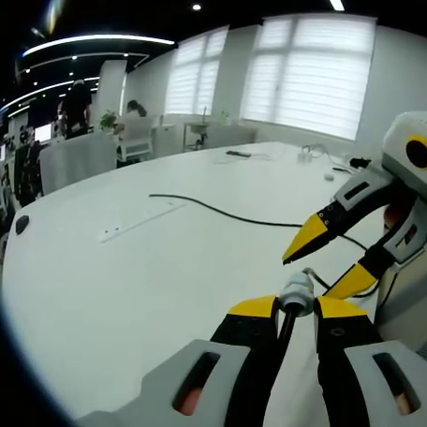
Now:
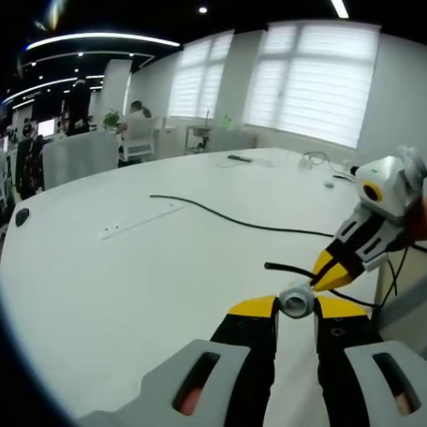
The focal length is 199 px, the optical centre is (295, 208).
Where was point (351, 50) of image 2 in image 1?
[347, 42]
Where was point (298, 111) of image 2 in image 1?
[295, 105]
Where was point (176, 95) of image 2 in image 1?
[172, 93]
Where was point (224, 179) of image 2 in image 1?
[223, 175]
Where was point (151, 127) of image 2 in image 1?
[148, 126]
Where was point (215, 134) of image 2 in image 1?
[213, 130]
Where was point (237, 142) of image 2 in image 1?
[235, 138]
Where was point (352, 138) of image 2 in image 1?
[351, 130]
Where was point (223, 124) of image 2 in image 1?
[220, 119]
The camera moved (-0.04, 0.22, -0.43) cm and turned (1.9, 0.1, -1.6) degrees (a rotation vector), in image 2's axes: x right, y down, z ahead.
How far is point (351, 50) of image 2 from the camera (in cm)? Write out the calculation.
Match in image 1: (347, 42)
Lens distortion: too large to triangulate
Depth: about 187.4 cm
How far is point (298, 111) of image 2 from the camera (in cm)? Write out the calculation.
Match in image 1: (295, 105)
Lens distortion: too large to triangulate
Depth: about 244.4 cm
